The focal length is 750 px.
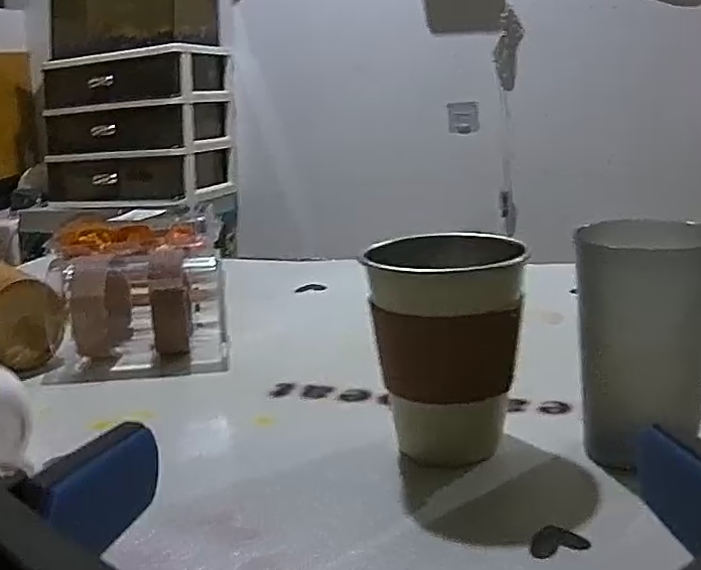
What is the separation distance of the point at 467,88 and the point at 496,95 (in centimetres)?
5.3

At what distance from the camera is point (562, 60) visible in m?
1.23

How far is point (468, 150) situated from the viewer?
133.0 centimetres

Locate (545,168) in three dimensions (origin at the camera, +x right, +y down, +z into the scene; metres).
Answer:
(0.345, -0.206, 1.291)

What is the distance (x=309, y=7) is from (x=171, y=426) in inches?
43.95

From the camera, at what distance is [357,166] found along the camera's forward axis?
1.41 meters

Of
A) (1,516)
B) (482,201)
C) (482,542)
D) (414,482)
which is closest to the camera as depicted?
(1,516)

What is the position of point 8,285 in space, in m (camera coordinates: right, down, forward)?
(-0.244, 0.003, 0.497)

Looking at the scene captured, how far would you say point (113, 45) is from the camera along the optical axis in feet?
4.32

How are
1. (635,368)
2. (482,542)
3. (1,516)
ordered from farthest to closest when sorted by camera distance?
(635,368)
(482,542)
(1,516)

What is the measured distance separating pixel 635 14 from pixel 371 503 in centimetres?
111.3

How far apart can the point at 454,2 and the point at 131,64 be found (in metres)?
0.59

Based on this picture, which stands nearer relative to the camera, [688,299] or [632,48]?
[688,299]

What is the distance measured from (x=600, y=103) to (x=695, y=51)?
0.19 meters

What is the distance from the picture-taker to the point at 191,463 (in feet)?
1.24

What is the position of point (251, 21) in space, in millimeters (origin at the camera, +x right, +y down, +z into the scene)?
(-201, -515, 1408)

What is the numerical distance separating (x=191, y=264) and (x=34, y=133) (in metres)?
1.33

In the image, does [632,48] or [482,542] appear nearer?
[482,542]

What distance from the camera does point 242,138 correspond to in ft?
4.85

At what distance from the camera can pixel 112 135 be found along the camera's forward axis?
1.32m

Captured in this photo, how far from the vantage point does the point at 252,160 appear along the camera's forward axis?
58.28 inches

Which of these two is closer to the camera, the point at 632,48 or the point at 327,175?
the point at 632,48

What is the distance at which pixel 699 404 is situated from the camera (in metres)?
0.32
